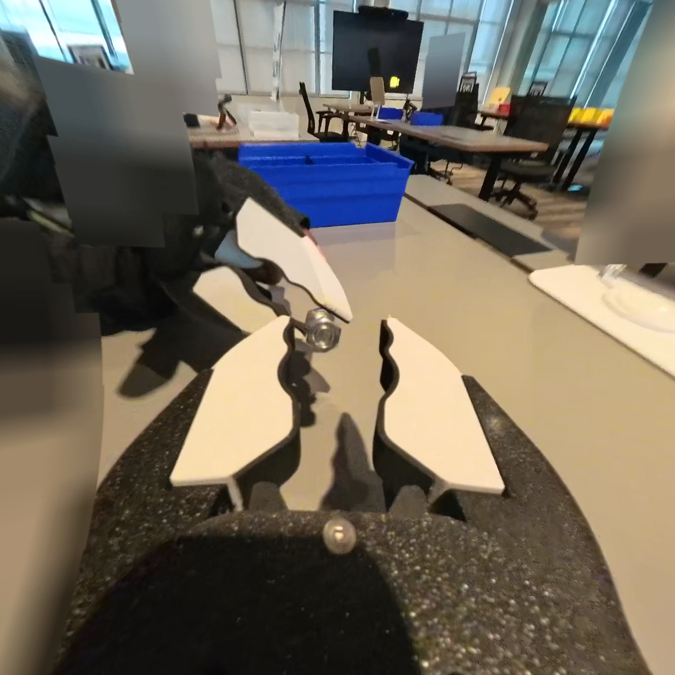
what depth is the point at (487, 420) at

Its depth is about 2.9 inches.

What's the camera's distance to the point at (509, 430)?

Close to 2.8 inches.

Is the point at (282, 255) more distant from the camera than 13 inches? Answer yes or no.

No

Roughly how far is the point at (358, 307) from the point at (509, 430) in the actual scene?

roughly 10.7 inches

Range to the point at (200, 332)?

11.5 inches.

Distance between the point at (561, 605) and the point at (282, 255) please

They're about 6.5 inches apart.

